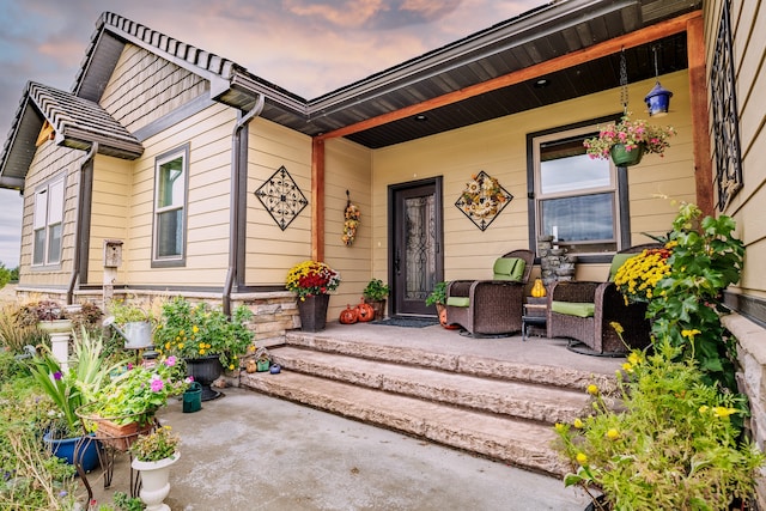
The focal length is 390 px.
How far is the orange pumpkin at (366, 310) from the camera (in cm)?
574.2
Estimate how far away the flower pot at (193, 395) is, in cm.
340.0
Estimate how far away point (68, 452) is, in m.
2.26
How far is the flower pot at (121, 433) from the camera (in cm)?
190.9
